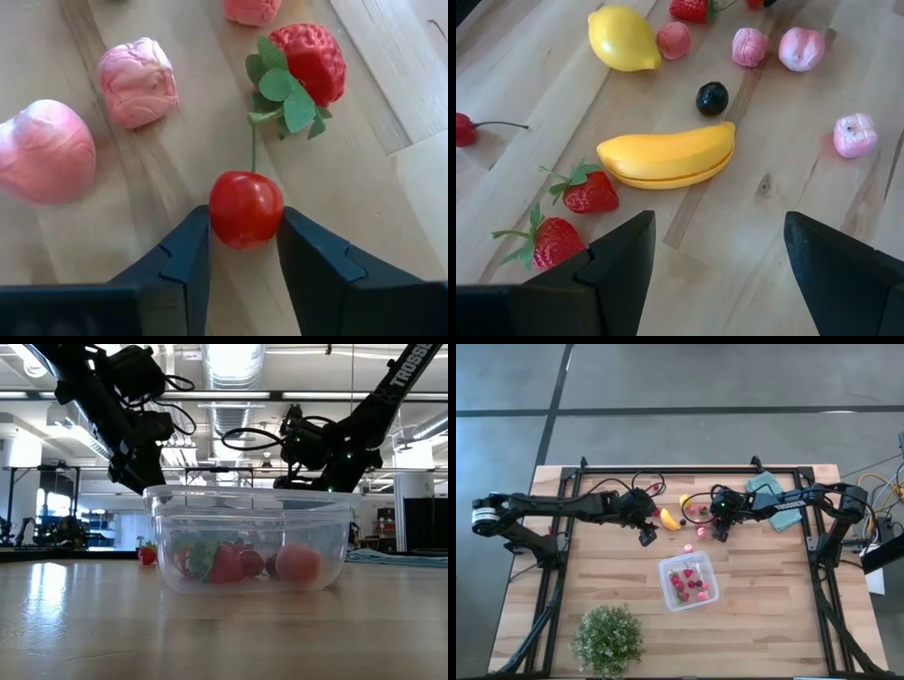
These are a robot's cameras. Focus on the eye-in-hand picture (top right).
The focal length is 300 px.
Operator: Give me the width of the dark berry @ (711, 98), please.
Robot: 23 millimeters
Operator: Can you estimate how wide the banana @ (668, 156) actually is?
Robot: 35 millimeters
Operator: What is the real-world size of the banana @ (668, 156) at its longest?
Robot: 86 millimeters
